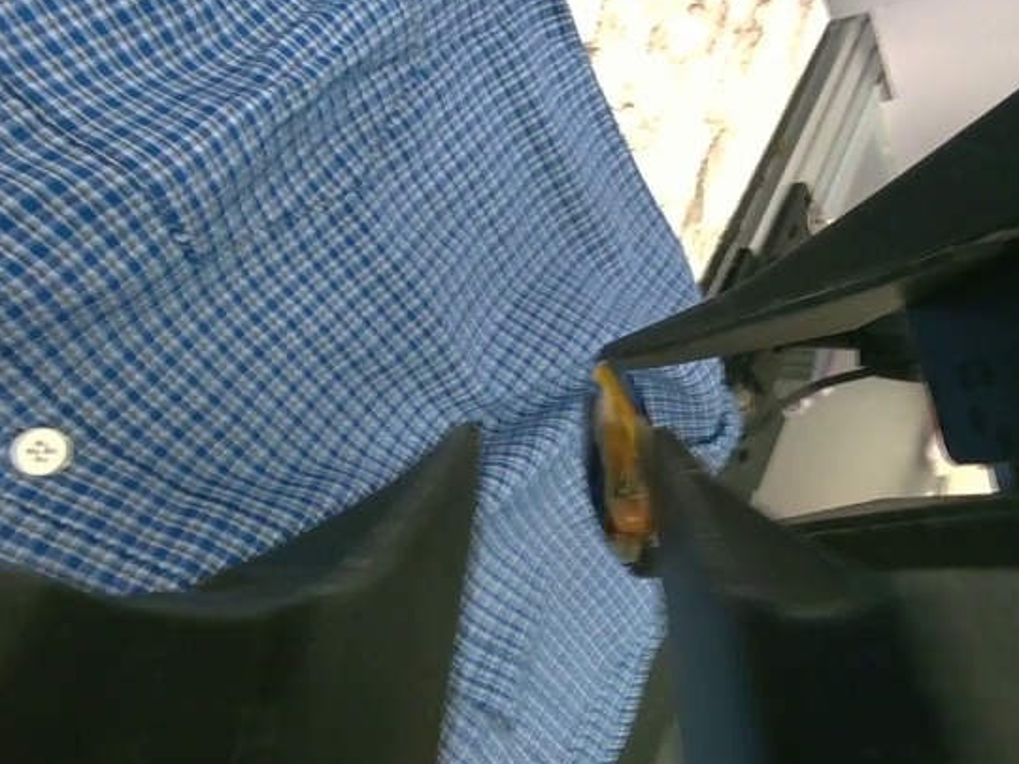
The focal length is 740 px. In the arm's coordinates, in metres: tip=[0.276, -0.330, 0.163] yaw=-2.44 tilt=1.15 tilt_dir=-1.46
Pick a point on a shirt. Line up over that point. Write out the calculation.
Shirt: at (321, 212)
Going straight down, the gripper lands at: (562, 438)
Gap right in the picture ≈ 0.030 m (measured in the arm's xy plane; from this camera angle, the point appears left of the landing spot)
Gap up in the picture ≈ 0.065 m
Picture right, in the arm's axes = (cos(yaw), sin(yaw)) = (cos(-2.44), sin(-2.44)) = (-0.764, -0.645)
Picture up, in the arm's axes = (-sin(yaw), cos(yaw)) = (0.645, -0.764)
Move = gap right * picture right + gap up * picture up = 0.030 * (-0.764, -0.645) + 0.065 * (0.645, -0.764) = (0.019, -0.069) m
Goal = tip + move = (0.276, -0.330) + (0.019, -0.069) = (0.295, -0.399) m
Distance to move = sqrt(0.019^2 + (-0.069)^2) = 0.072 m
Lined up already (within 0.02 m)? 0.072 >= 0.02, so no
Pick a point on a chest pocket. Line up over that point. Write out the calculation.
Chest pocket: at (200, 44)
Going straight down, the gripper lands at: (562, 438)
Gap right in the picture ≈ -0.012 m
Gap up in the picture ≈ 0.111 m
Picture right, in the arm's axes = (cos(yaw), sin(yaw)) = (cos(-2.44), sin(-2.44)) = (-0.764, -0.645)
Picture up, in the arm's axes = (-sin(yaw), cos(yaw)) = (0.645, -0.764)
Move = gap right * picture right + gap up * picture up = -0.012 * (-0.764, -0.645) + 0.111 * (0.645, -0.764) = (0.081, -0.077) m
Goal = tip + move = (0.276, -0.330) + (0.081, -0.077) = (0.357, -0.407) m
Distance to move = sqrt(0.081^2 + (-0.077)^2) = 0.112 m
Lined up already (within 0.02 m)? 0.112 >= 0.02, so no
